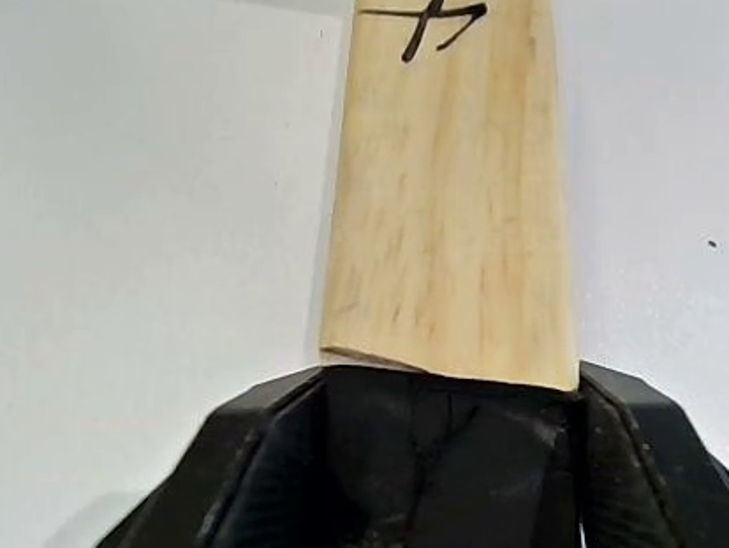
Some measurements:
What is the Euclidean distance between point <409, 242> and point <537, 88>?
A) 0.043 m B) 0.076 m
A)
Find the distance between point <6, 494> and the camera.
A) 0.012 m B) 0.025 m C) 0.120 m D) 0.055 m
C)
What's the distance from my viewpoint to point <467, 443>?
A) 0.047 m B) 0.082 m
B)
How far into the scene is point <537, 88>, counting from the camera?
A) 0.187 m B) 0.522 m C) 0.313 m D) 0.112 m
D)
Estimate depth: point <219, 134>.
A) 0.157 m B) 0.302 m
A)
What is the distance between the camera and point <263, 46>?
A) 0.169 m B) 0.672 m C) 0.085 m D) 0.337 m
A)
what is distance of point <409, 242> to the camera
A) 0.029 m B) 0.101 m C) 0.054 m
B)
